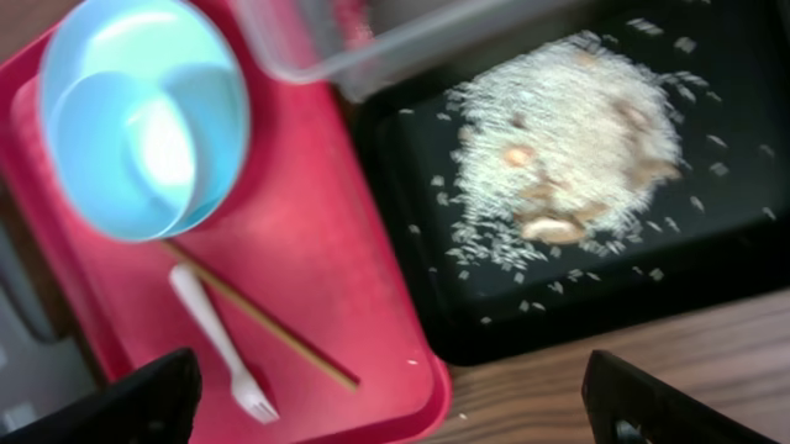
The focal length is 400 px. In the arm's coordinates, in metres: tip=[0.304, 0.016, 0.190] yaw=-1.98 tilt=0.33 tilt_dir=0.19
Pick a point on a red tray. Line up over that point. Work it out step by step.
Red tray: at (291, 241)
Where the gripper would land: (444, 227)
Gap right in the image ≈ -0.119 m
Gap up in the image ≈ -0.017 m
Image right, in the arm's axes = (cos(yaw), sin(yaw)) = (cos(-1.98), sin(-1.98)) = (-0.398, -0.917)
Image up, in the arm's axes = (-sin(yaw), cos(yaw)) = (0.917, -0.398)
Move = gap right * image right + gap up * image up = -0.119 * (-0.398, -0.917) + (-0.017) * (0.917, -0.398) = (0.032, 0.116) m
New position = tip + move = (0.304, 0.016) + (0.032, 0.116) = (0.336, 0.132) m
Length of the move = sqrt(0.032^2 + 0.116^2) = 0.120 m
Lined up before moving (within 0.02 m)? 0.120 >= 0.02, so no
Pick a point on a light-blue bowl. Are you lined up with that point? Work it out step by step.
Light-blue bowl: at (138, 49)
Where the gripper would land: (444, 227)
Gap right in the image ≈ -0.240 m
Gap up in the image ≈ 0.131 m
Image right, in the arm's axes = (cos(yaw), sin(yaw)) = (cos(-1.98), sin(-1.98)) = (-0.398, -0.917)
Image up, in the arm's axes = (-sin(yaw), cos(yaw)) = (0.917, -0.398)
Move = gap right * image right + gap up * image up = -0.240 * (-0.398, -0.917) + 0.131 * (0.917, -0.398) = (0.216, 0.168) m
New position = tip + move = (0.304, 0.016) + (0.216, 0.168) = (0.520, 0.184) m
Length of the move = sqrt(0.216^2 + 0.168^2) = 0.274 m
Lined up (within 0.02 m)? 0.274 >= 0.02, so no
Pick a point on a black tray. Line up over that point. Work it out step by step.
Black tray: at (720, 259)
Where the gripper would land: (444, 227)
Gap right in the image ≈ 0.176 m
Gap up in the image ≈ -0.013 m
Image right, in the arm's axes = (cos(yaw), sin(yaw)) = (cos(-1.98), sin(-1.98)) = (-0.398, -0.917)
Image up, in the arm's axes = (-sin(yaw), cos(yaw)) = (0.917, -0.398)
Move = gap right * image right + gap up * image up = 0.176 * (-0.398, -0.917) + (-0.013) * (0.917, -0.398) = (-0.082, -0.156) m
New position = tip + move = (0.304, 0.016) + (-0.082, -0.156) = (0.222, -0.140) m
Length of the move = sqrt((-0.082)^2 + (-0.156)^2) = 0.176 m
Lined up before moving (within 0.02 m)? 0.176 >= 0.02, so no
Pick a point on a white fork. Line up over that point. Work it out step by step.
White fork: at (248, 394)
Where the gripper would land: (444, 227)
Gap right in the image ≈ -0.160 m
Gap up in the image ≈ -0.150 m
Image right, in the arm's axes = (cos(yaw), sin(yaw)) = (cos(-1.98), sin(-1.98)) = (-0.398, -0.917)
Image up, in the arm's axes = (-sin(yaw), cos(yaw)) = (0.917, -0.398)
Move = gap right * image right + gap up * image up = -0.160 * (-0.398, -0.917) + (-0.150) * (0.917, -0.398) = (-0.074, 0.206) m
New position = tip + move = (0.304, 0.016) + (-0.074, 0.206) = (0.230, 0.222) m
Length of the move = sqrt((-0.074)^2 + 0.206^2) = 0.219 m
Lined up before moving (within 0.02 m)? 0.219 >= 0.02, so no
